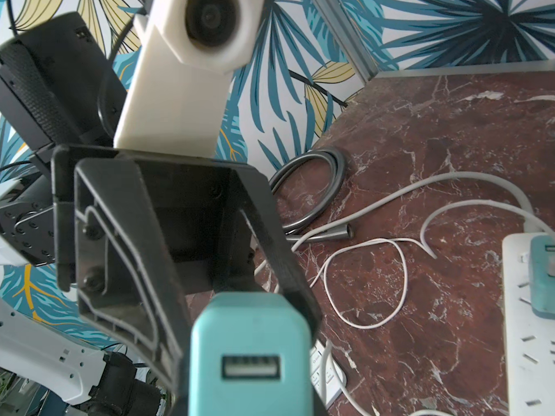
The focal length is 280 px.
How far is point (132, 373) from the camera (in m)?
0.469
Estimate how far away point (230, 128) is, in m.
0.664
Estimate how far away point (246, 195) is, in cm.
12.4
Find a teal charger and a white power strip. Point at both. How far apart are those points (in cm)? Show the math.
Teal charger: pixel (250, 389), depth ~ 5.7 cm
White power strip: pixel (554, 407), depth ~ 18.0 cm
Gap in the image plane ~ 21.6 cm
Depth gap = 18.0 - 5.7 = 12.3 cm
Total distance = sqrt(gap in the image plane**2 + depth gap**2) = sqrt(21.6**2 + 12.3**2) = 24.9 cm
